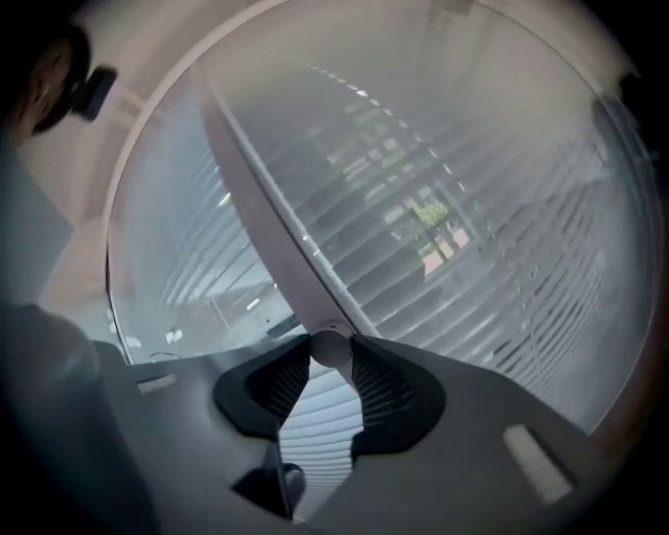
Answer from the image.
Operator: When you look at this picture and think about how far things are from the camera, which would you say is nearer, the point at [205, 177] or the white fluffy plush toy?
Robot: no white fluffy plush toy visible
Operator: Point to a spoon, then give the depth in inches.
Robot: not in frame
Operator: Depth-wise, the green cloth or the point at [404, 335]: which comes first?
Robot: not visible
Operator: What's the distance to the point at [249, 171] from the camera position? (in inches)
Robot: approx. 4.5 inches
